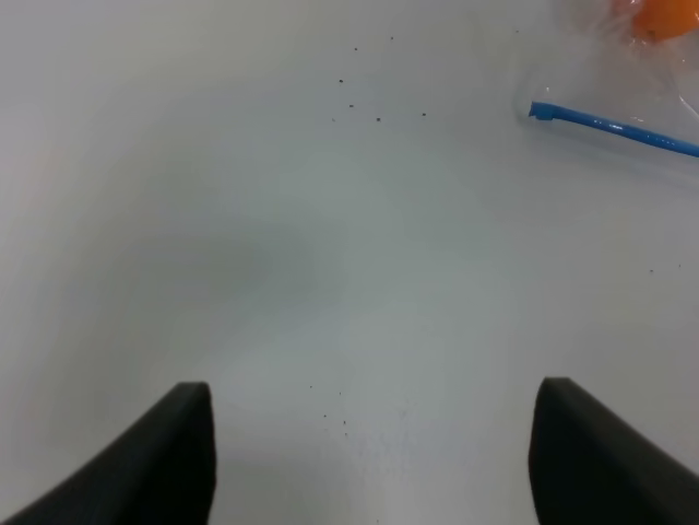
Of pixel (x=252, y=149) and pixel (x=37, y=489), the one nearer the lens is pixel (x=37, y=489).
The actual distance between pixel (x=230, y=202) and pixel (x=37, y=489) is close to 14.0 inches.
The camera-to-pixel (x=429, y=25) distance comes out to 20.6 inches.
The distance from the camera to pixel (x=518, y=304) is 15.8 inches.
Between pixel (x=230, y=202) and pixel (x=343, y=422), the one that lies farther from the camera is pixel (x=230, y=202).
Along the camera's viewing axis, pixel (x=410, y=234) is 16.7 inches out.
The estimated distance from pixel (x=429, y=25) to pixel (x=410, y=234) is 7.7 inches.
